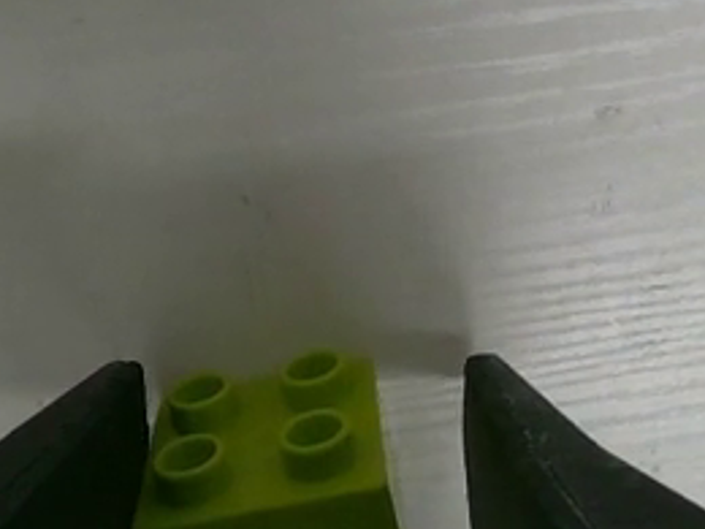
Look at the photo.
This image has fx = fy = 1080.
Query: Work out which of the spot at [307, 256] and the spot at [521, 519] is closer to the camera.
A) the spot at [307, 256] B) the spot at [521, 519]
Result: B
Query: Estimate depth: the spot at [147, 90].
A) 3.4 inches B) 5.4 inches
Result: B
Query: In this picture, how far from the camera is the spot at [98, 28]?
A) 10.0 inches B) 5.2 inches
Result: B
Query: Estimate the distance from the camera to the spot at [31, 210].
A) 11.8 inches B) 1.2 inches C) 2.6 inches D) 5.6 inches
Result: D
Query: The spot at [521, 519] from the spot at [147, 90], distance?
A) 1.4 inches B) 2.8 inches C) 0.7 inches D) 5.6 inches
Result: B
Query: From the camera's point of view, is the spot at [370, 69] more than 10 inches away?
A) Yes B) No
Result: B
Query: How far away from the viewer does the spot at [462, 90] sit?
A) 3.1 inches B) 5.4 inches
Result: B
